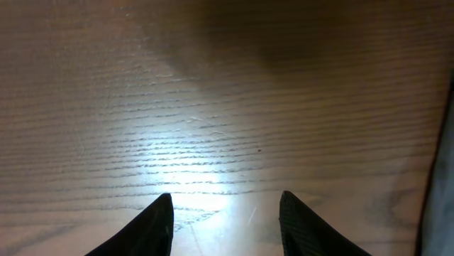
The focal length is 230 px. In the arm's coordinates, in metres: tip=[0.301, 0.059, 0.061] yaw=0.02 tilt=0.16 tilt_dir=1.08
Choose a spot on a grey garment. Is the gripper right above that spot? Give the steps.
Grey garment: at (437, 244)
Going straight down, the gripper lands at: (217, 146)
Error right in the image: about 0.182 m
Error up in the image: about -0.087 m
Image right, in the arm's axes = (cos(yaw), sin(yaw)) = (cos(0.02), sin(0.02)) = (1.000, 0.020)
Image up, in the arm's axes = (-sin(yaw), cos(yaw)) = (-0.020, 1.000)
Move = error right * image right + error up * image up = 0.182 * (1.000, 0.020) + (-0.087) * (-0.020, 1.000) = (0.184, -0.083) m
Target = tip + move = (0.301, 0.059) + (0.184, -0.083) = (0.485, -0.024) m
Distance to move = sqrt(0.184^2 + (-0.083)^2) = 0.202 m
Lined up (within 0.02 m)? 0.202 >= 0.02, so no
